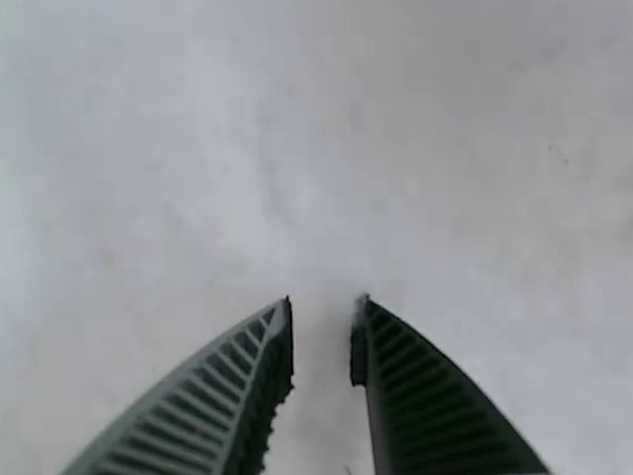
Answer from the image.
From where the picture was taken, pixel (x=58, y=274) is about 15.4 centimetres away.
From where the picture was taken, pixel (x=185, y=54) is about 14.1 centimetres away.
From where the picture was taken, pixel (x=58, y=356) is about 15.5 centimetres away.
From where the picture was taken, pixel (x=162, y=142) is about 14.4 centimetres away.
From where the picture was taken, pixel (x=504, y=312) is about 12.4 centimetres away.
From where the picture was taken, pixel (x=557, y=297) is about 12.1 centimetres away.
The estimated distance from pixel (x=557, y=297) to pixel (x=125, y=265) is 10.4 centimetres.
From the lens, pixel (x=125, y=265) is about 14.8 centimetres away.
